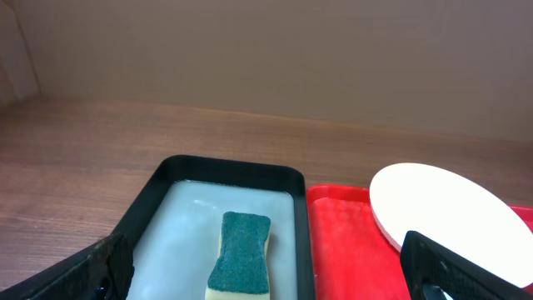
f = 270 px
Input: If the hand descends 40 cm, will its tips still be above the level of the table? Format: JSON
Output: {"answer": false}
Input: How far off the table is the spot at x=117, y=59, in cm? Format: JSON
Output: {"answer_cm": 9.1}
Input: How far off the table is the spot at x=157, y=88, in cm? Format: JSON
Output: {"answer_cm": 3.6}
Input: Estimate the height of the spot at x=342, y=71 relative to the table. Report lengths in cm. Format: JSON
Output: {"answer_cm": 11.5}
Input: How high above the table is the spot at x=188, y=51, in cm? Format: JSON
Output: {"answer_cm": 12.3}
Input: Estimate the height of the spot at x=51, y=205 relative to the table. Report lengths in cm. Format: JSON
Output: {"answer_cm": 0.0}
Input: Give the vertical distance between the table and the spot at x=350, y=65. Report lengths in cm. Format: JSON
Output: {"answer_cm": 12.9}
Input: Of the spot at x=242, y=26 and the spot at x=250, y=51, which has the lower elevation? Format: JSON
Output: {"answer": "spot at x=250, y=51"}
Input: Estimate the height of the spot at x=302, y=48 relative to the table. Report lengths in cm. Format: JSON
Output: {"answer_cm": 15.1}
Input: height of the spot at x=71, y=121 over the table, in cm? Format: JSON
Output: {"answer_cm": 0.0}
